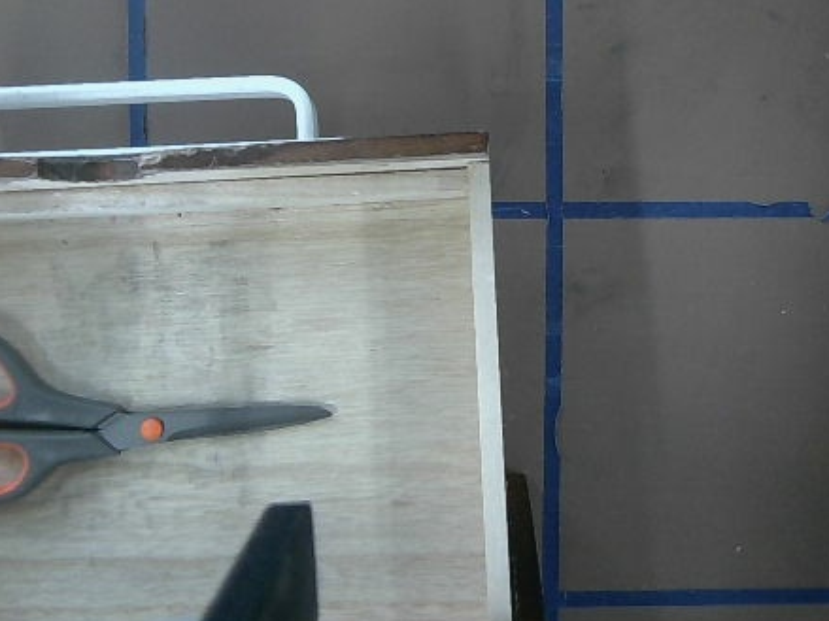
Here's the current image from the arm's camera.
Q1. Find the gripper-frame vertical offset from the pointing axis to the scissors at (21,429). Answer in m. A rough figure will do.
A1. 0.07 m down

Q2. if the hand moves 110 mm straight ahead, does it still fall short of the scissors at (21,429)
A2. Yes

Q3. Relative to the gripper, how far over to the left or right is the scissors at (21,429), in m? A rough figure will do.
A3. 0.23 m to the left

